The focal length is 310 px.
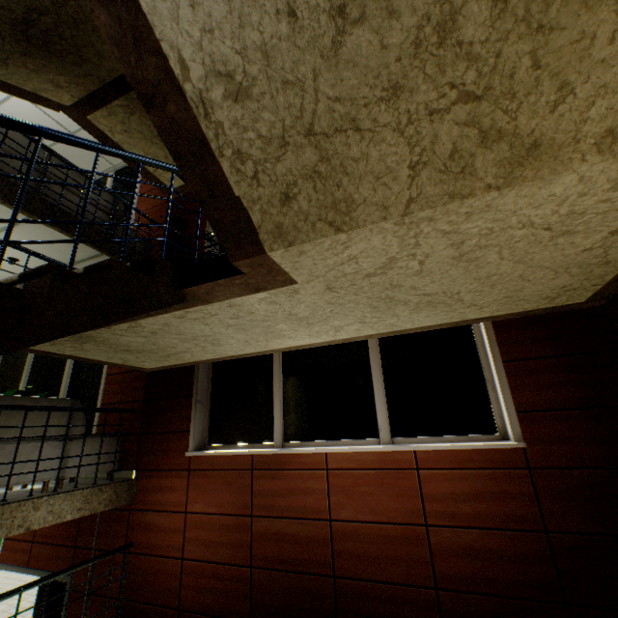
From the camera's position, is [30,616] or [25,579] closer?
[30,616]

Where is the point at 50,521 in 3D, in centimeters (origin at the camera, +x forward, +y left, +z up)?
(345, 288, -237)

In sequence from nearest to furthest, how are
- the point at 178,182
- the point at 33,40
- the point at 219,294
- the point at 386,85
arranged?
the point at 386,85, the point at 219,294, the point at 33,40, the point at 178,182

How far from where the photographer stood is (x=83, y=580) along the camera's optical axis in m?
4.33

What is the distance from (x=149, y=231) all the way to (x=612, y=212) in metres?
6.79

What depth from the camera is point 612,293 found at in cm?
277

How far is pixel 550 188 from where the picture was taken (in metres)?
1.44

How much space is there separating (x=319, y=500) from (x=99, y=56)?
5793mm

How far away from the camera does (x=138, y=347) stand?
3643 millimetres

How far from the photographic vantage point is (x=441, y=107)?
128 cm

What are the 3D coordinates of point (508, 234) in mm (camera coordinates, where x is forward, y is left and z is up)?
(1778, -1148, 431)

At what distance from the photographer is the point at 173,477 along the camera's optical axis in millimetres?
4301

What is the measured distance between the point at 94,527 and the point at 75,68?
20.3 feet

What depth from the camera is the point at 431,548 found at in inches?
118

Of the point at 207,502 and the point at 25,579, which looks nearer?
the point at 207,502

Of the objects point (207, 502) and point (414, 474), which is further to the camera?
point (207, 502)

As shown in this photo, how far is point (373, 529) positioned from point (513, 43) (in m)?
3.88

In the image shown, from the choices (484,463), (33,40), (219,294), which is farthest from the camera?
(33,40)

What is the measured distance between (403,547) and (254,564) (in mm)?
1727

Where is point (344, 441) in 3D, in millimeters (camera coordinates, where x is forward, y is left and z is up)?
(3746, -427, -1610)

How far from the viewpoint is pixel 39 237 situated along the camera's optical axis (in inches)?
173

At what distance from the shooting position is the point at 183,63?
1323 mm

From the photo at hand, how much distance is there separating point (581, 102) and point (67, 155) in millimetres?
9474
